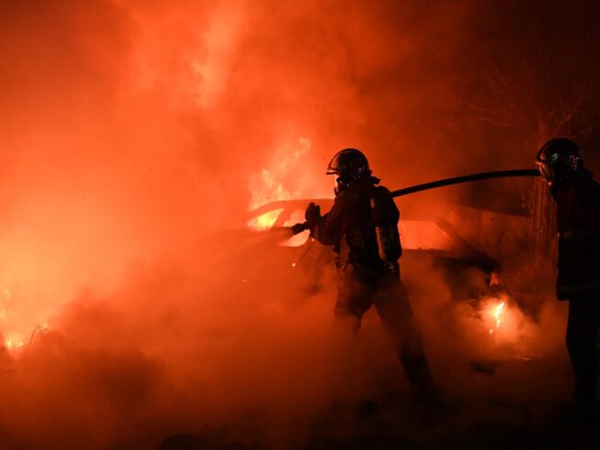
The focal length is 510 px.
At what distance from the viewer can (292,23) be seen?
9.73m

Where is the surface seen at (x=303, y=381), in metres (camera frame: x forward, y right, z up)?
(4.34, 0.03, -1.33)

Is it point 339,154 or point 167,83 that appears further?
point 167,83

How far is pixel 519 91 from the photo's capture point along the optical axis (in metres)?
9.33

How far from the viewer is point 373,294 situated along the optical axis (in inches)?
158

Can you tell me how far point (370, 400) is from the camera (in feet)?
13.2

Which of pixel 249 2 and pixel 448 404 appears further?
pixel 249 2

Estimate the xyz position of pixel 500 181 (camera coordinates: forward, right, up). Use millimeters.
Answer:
(14482, 5746, 1243)

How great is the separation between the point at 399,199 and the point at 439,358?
186 inches

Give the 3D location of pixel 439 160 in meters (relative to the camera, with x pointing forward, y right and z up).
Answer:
(16.12, 4.43, 2.05)

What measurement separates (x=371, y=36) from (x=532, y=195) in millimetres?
5326

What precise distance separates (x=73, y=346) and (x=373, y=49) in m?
9.78

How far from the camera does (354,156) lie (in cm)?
422

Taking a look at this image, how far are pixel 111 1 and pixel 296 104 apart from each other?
166 inches

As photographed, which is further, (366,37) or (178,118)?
(366,37)

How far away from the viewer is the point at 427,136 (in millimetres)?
15643

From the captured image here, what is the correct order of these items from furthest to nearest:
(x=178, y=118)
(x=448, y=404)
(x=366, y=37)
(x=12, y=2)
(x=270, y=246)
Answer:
1. (x=366, y=37)
2. (x=178, y=118)
3. (x=12, y=2)
4. (x=270, y=246)
5. (x=448, y=404)

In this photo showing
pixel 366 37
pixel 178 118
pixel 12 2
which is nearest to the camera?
pixel 12 2

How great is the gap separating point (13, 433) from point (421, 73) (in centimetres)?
1135

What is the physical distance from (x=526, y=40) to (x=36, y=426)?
29.6ft

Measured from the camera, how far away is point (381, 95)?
45.0ft

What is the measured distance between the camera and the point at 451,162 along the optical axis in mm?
16076

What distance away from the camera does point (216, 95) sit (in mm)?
9164
